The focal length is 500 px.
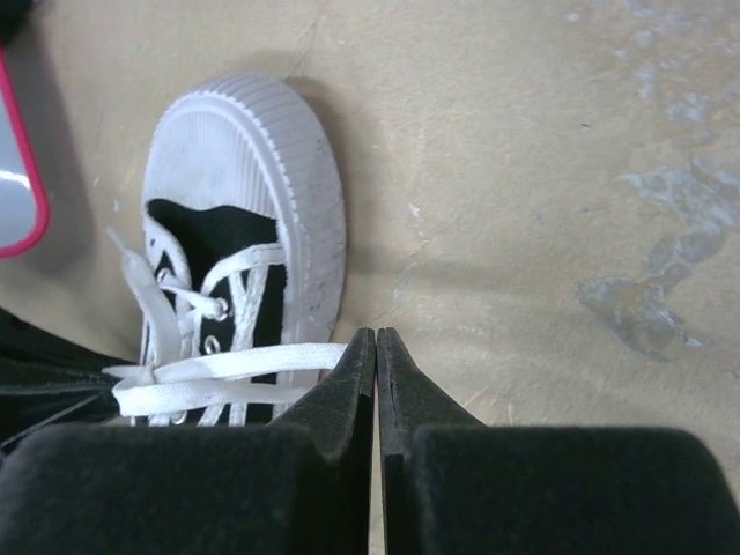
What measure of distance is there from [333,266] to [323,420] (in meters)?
0.120

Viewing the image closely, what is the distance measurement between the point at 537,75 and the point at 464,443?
14.9cm

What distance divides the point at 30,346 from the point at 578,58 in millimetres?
266

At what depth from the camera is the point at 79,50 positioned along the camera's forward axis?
278 millimetres

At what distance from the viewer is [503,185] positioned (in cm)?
16.7

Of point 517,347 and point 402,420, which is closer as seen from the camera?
point 402,420

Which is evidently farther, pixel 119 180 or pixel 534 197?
pixel 119 180

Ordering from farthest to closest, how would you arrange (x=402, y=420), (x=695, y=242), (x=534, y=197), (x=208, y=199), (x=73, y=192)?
(x=73, y=192) > (x=208, y=199) > (x=534, y=197) > (x=695, y=242) > (x=402, y=420)

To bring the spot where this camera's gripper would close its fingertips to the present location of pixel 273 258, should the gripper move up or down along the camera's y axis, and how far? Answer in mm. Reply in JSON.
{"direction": "up", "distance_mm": 24}

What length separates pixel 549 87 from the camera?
6.04 inches

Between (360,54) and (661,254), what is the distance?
4.89 inches

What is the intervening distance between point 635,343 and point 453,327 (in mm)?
62

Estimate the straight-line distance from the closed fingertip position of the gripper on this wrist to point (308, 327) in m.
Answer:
0.052

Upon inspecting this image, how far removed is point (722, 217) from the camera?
0.445 ft

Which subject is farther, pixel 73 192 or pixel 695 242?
pixel 73 192

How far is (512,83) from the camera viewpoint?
6.26 inches

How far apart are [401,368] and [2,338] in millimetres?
219

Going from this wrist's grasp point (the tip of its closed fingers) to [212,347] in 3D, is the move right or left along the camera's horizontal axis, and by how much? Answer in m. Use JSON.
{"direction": "left", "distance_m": 0.061}

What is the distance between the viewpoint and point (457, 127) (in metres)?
0.172

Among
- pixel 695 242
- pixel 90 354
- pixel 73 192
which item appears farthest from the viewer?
pixel 73 192

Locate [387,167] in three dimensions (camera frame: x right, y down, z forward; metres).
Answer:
(0.007, -0.041, 0.189)

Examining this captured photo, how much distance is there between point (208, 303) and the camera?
183 millimetres

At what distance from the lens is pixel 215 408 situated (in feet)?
0.600

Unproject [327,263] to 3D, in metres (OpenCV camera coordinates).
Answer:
(-0.016, -0.005, 0.194)

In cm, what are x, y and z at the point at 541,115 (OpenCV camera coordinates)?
(5.4, -5.1, 15.6)

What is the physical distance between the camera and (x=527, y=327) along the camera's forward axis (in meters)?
0.173

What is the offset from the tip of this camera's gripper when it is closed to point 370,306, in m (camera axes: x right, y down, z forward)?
(-0.002, -0.006, 0.058)
